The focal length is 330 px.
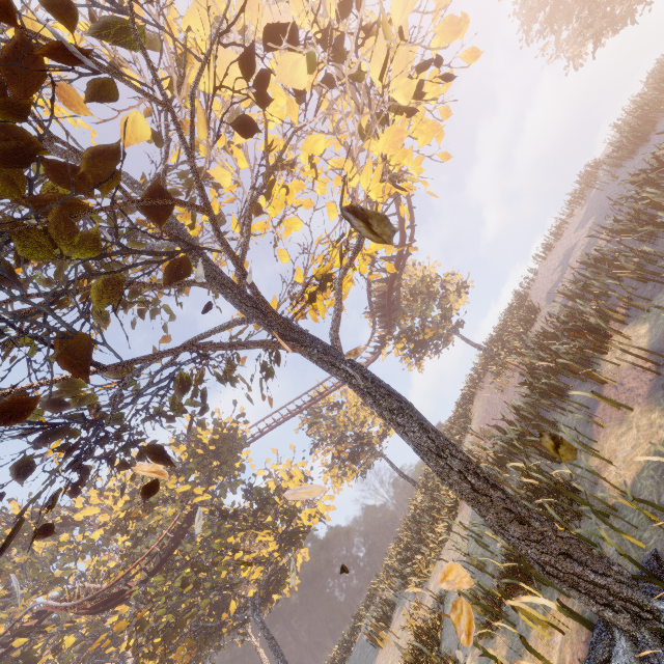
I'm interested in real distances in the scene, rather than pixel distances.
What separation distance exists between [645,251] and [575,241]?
16.5m

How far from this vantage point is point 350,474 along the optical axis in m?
34.7

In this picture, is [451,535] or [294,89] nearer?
[294,89]

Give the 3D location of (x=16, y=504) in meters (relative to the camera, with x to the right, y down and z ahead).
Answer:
(-40.05, 21.90, 42.09)

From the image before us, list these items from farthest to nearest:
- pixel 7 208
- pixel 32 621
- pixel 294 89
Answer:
pixel 32 621 → pixel 7 208 → pixel 294 89

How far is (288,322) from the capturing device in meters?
4.89

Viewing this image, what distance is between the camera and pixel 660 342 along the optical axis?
699 cm

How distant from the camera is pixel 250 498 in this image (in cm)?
2109

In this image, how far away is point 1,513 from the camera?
125 ft

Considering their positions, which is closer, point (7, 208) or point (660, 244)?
point (7, 208)

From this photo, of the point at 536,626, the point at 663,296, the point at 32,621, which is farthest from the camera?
the point at 32,621

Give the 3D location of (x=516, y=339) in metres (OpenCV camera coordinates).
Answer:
(13.15, 0.56, 23.70)

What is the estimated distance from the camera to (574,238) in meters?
24.4

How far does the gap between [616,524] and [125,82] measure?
859 cm

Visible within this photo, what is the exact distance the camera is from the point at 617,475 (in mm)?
6098

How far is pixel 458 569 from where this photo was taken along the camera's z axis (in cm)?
184

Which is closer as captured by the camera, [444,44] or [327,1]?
[327,1]

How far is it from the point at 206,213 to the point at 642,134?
88.9ft

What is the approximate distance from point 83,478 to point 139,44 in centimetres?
767

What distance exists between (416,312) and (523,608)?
21.5 metres

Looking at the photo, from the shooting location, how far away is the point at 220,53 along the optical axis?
394 cm

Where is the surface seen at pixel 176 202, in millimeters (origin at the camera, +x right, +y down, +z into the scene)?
(-1501, -1250, 3213)

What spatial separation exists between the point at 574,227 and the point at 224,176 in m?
30.9
